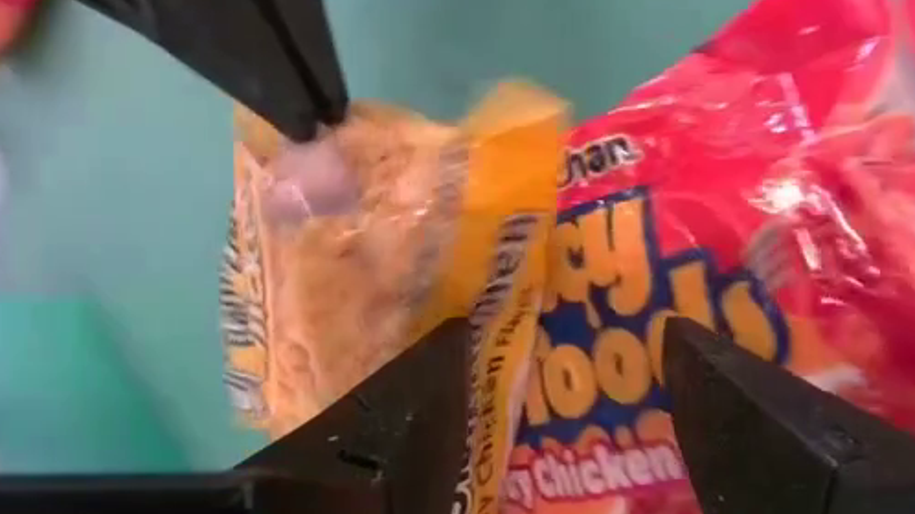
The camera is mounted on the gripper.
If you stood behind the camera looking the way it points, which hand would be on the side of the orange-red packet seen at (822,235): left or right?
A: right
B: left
A
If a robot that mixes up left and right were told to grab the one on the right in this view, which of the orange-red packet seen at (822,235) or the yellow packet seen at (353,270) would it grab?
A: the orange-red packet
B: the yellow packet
B
